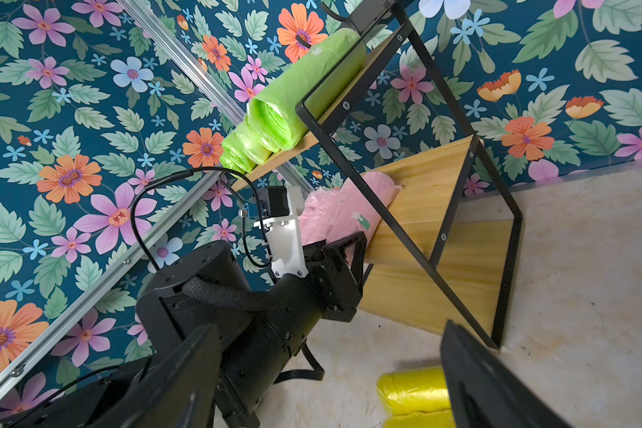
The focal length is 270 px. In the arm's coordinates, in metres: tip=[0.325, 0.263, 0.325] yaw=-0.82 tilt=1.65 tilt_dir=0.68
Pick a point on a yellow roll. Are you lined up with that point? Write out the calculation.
Yellow roll: at (412, 391)
Where the gripper would land, going straight down: below the image
Offset right in the image: about -0.084 m
Offset up in the image: about 0.155 m
Image right, in the arm's axes = (cos(yaw), sin(yaw)) = (cos(-0.82), sin(-0.82)) = (0.682, -0.731)
Image up, in the arm's axes = (-sin(yaw), cos(yaw)) = (0.731, 0.682)
Move = offset right * image right + offset up * image up = -0.084 * (0.682, -0.731) + 0.155 * (0.731, 0.682) = (0.056, 0.167) m
Target = tip + move = (0.325, 0.263) + (0.056, 0.167) = (0.381, 0.430) m
Length of the move = sqrt(0.056^2 + 0.167^2) = 0.176 m
Lined up (within 0.02 m)? 0.176 >= 0.02, so no
